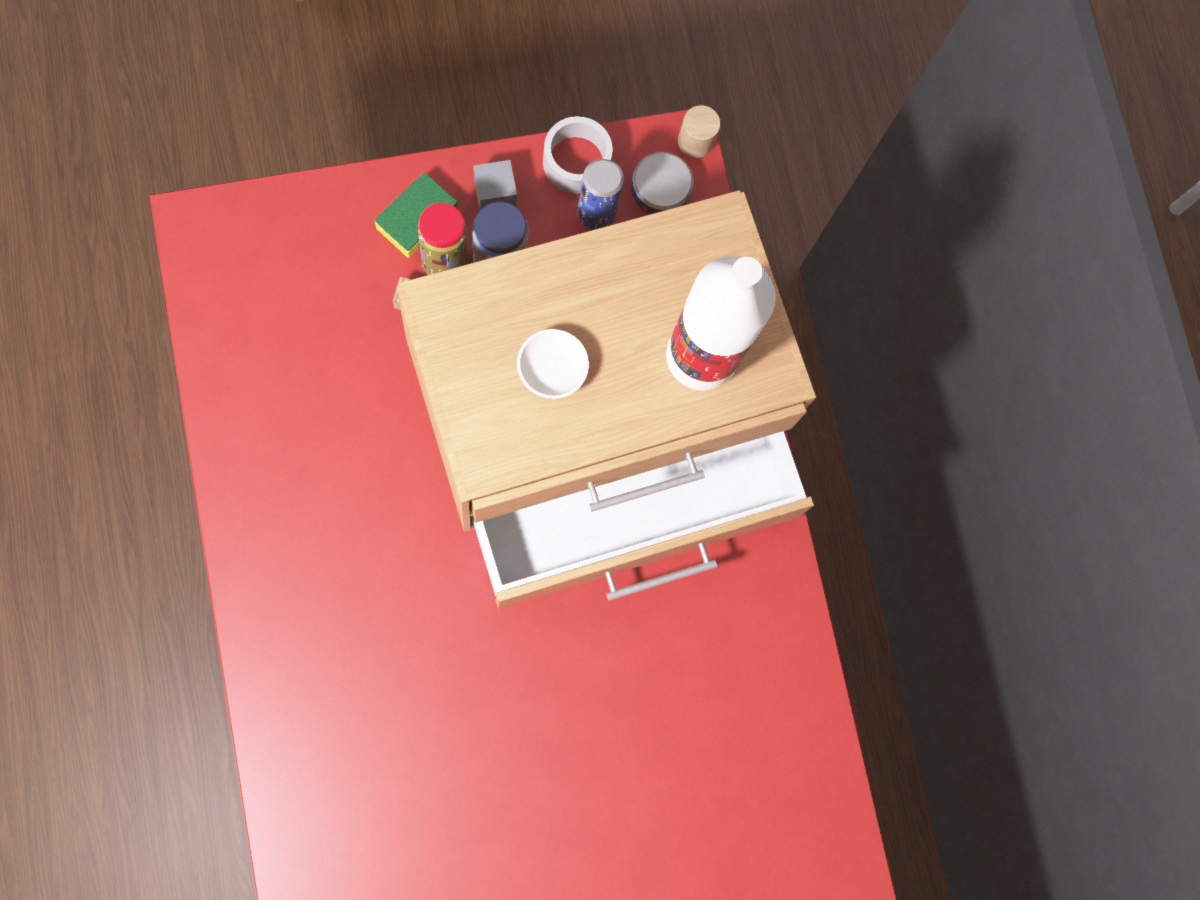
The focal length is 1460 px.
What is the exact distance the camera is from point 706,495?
1953mm

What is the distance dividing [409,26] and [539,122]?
1.120 ft

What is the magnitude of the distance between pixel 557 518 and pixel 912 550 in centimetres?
91.8

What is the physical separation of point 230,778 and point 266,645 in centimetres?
93.7

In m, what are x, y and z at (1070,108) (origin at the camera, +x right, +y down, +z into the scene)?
(0.554, -0.402, 1.723)

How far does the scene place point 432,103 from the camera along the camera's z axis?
3.016m

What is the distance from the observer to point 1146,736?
1826 millimetres

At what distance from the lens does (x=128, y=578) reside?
276.9 cm

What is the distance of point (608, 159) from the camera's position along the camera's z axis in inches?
78.88

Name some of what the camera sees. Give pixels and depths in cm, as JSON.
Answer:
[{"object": "jar", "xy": [442, 238], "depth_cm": 185.7}, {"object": "block", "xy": [495, 183], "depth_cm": 198.1}]

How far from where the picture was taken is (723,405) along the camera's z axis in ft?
5.766

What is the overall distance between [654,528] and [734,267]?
557 mm

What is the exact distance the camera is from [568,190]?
2.033m

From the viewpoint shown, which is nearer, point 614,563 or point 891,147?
point 614,563

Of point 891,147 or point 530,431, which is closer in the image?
point 530,431

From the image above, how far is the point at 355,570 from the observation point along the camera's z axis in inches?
75.15

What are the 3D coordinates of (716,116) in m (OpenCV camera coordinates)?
(0.160, -0.459, 2.014)

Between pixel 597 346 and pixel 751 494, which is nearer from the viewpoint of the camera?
pixel 597 346
